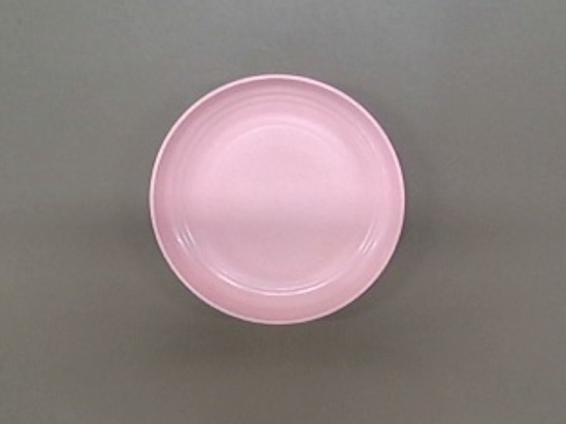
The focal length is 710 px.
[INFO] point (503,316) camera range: 59 cm
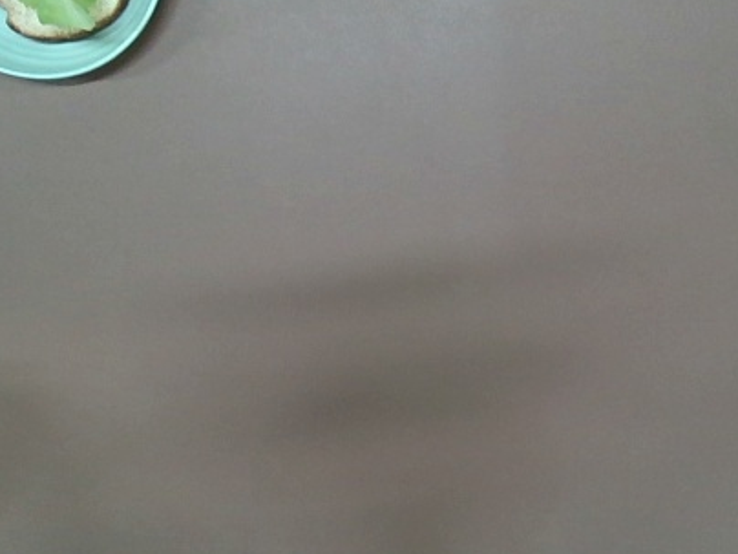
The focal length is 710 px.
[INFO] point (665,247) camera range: 58 cm
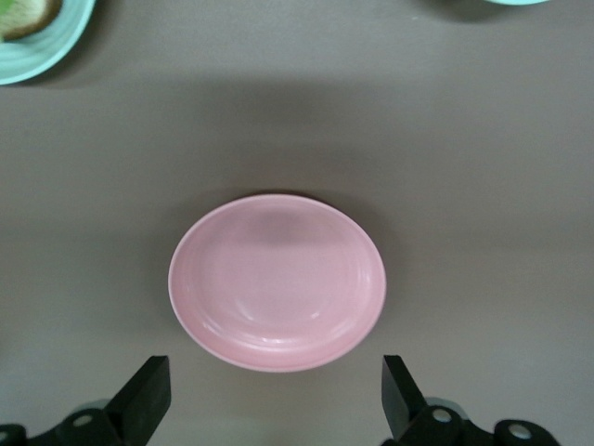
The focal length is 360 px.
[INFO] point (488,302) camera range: 37 cm
